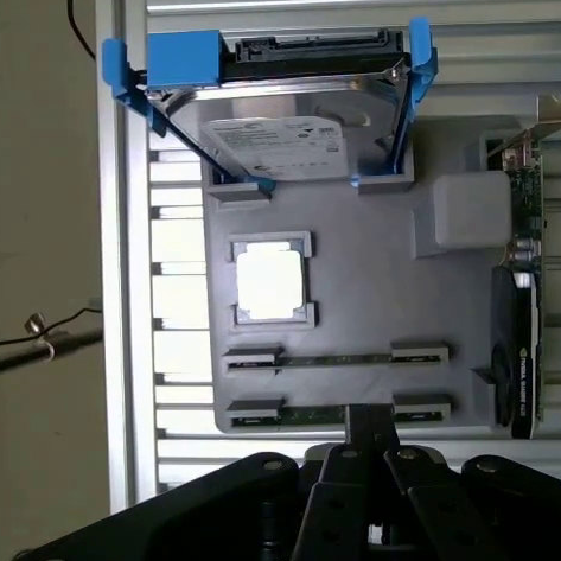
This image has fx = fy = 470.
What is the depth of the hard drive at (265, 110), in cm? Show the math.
True size ≈ 9.6 cm
Edge pixels: (167, 116), (404, 102)
Size in the image = √((404 − 167)² + (116 − 102)²) = 237 px
Depth = focal length × true size ÷ size in the image = 470 × 9.6 ÷ 237 = 19.0 cm
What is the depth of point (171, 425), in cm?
33.6
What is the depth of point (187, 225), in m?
0.330
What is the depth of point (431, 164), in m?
0.311
